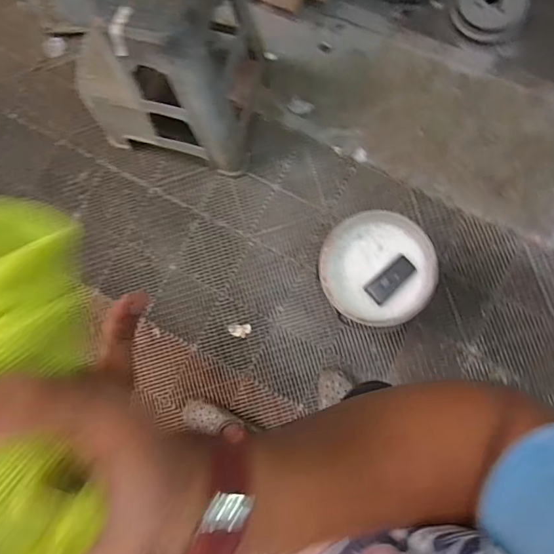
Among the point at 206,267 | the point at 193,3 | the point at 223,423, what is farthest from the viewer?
the point at 206,267

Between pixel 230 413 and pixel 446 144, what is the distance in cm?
114.3

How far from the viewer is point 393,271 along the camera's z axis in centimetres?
120.8

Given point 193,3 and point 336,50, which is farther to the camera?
point 336,50

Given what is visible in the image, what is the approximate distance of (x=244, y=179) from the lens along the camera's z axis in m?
1.51

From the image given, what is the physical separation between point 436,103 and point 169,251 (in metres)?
1.05

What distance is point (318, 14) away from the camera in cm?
152.7

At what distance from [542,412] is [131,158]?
1556 millimetres

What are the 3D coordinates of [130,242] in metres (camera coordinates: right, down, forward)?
(-0.505, -0.119, 1.548)

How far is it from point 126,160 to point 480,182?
121.0cm

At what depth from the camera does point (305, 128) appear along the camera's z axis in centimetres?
154.9

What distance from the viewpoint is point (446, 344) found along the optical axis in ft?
4.54

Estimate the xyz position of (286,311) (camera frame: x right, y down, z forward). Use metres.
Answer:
(0.033, 0.114, 1.471)

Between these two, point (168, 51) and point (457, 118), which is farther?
point (457, 118)

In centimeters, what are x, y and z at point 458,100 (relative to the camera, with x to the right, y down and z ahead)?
(62.2, -60.3, 151.4)

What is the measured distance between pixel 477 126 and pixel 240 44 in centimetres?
80.9

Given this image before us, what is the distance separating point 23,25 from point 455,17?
5.236 ft

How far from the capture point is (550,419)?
28.0 cm

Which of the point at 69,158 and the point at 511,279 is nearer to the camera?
the point at 511,279

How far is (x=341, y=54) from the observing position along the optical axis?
1532 mm

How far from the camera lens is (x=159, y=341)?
58.75 inches

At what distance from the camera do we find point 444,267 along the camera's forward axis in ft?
4.64

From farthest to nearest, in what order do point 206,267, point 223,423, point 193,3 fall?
point 206,267 > point 223,423 > point 193,3
